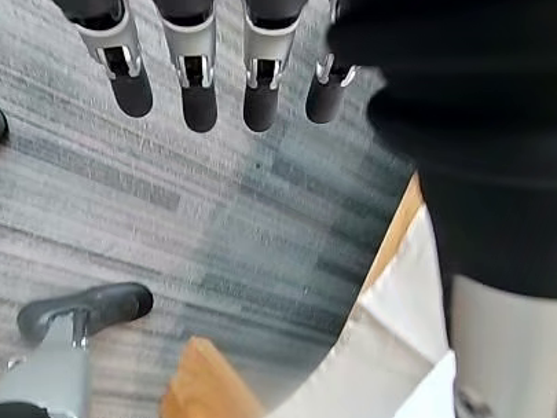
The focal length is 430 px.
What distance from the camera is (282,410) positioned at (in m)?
0.453

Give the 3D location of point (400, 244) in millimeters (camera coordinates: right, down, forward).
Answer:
(124, 36, 463)

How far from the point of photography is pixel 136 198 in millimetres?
584

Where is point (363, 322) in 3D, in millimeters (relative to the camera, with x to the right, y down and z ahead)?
(85, 115, 453)

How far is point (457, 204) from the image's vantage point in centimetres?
6.5

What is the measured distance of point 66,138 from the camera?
20.50 inches

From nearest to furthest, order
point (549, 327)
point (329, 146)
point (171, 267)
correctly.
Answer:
point (549, 327) < point (171, 267) < point (329, 146)

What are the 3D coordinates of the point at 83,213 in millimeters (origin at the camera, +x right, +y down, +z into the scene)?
(-263, 7, 554)

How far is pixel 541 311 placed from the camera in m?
0.065

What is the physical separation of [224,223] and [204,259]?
0.064m

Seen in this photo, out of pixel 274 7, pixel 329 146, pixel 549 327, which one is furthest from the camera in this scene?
pixel 329 146

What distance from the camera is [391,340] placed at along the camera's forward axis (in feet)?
1.410

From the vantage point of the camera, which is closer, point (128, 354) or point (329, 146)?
point (128, 354)

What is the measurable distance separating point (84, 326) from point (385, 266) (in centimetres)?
36.7

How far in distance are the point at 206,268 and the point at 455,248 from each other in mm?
617

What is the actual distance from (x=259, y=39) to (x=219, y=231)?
526 millimetres

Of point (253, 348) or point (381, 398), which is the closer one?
point (381, 398)

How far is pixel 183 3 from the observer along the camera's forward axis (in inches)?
4.65

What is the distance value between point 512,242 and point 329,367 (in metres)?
0.434

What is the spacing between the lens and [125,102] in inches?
6.33

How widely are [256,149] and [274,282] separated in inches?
9.14

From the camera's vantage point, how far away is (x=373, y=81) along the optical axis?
2.348 ft

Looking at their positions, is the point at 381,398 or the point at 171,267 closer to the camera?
the point at 381,398
